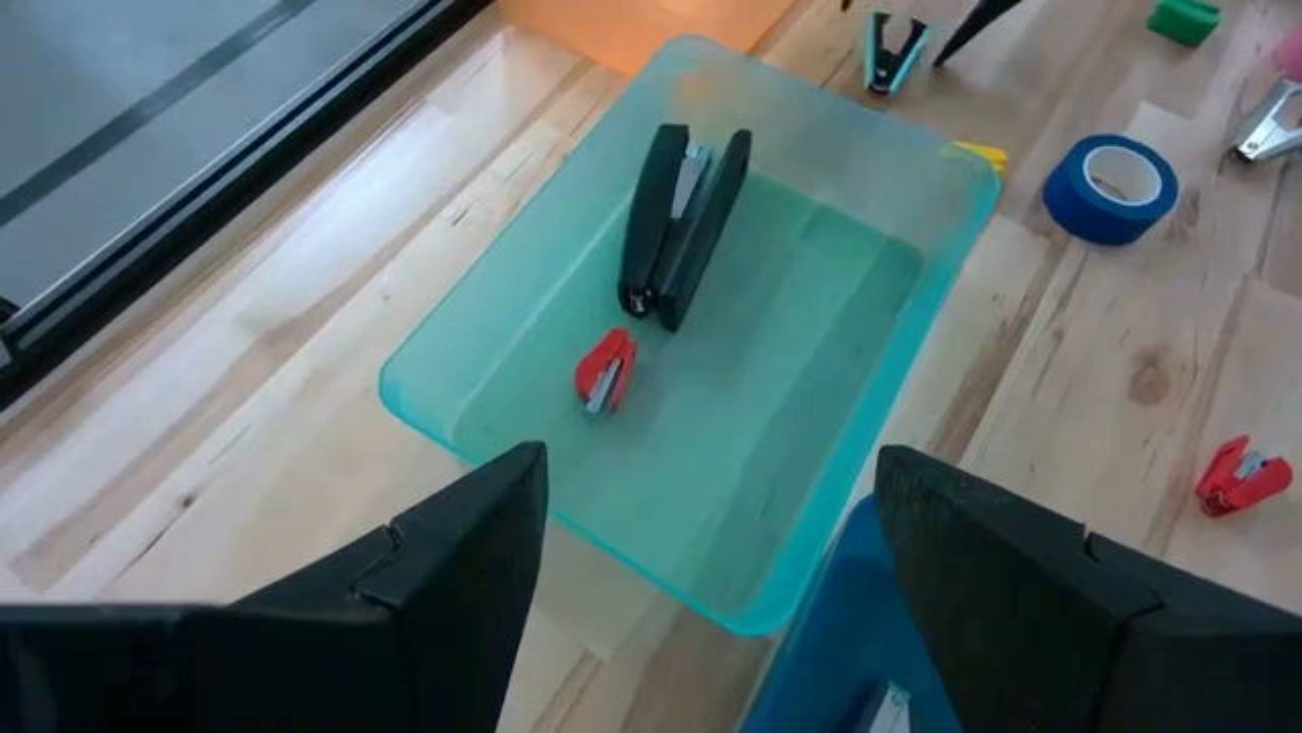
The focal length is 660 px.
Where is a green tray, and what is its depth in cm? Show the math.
Pixel: (489, 408)
Endpoints: (568, 523), (823, 90)
Size in pixels = √((823 − 568)² + (523 − 90)²) = 503 px
True size ≈ 25.8 cm
Distance from the camera = focal length × true size / size in pixels = 660 × 25.8 / 503 = 33.9 cm
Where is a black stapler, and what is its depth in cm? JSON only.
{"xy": [682, 214], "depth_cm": 35.5}
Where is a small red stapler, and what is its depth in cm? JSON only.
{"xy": [607, 371], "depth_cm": 32.5}
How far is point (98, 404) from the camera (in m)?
0.33
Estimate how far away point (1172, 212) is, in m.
0.39
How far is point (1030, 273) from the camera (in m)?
0.37
